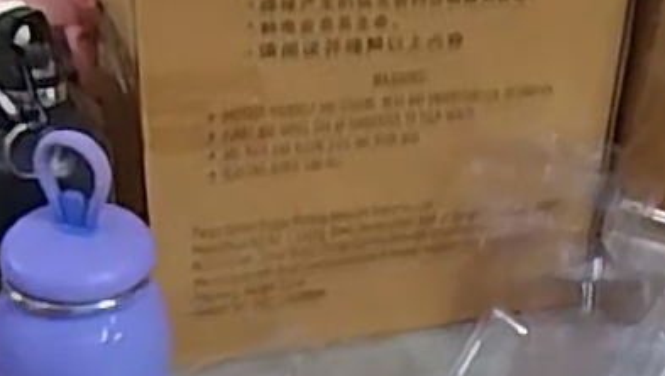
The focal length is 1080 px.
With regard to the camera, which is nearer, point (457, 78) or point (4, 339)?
point (4, 339)

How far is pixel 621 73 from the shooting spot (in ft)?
2.09

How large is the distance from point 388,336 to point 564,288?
0.11 meters

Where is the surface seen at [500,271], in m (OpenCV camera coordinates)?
(0.102, 0.051, 0.649)

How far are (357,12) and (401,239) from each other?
0.15m

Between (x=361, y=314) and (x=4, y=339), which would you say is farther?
(x=361, y=314)

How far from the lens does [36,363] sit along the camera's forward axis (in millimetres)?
465

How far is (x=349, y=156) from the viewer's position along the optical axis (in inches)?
23.97

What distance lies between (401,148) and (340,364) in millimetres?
133

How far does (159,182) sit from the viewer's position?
1.899 feet

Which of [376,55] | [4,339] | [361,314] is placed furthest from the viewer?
[361,314]

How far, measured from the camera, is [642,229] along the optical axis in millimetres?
603

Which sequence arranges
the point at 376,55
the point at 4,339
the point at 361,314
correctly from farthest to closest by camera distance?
1. the point at 361,314
2. the point at 376,55
3. the point at 4,339

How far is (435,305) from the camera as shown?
2.188 ft

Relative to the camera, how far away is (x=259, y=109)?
1.907 ft

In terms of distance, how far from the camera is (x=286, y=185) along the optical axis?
60.5cm

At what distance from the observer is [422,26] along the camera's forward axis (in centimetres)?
58.9

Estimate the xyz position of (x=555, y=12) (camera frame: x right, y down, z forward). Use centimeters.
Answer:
(12.7, -10.0, 61.2)

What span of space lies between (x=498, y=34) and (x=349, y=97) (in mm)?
92

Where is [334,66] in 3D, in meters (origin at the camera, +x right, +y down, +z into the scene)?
(0.001, -0.064, 0.585)

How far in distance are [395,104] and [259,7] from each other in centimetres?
9.9

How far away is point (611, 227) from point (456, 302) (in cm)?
11.4

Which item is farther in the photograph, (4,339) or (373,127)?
(373,127)
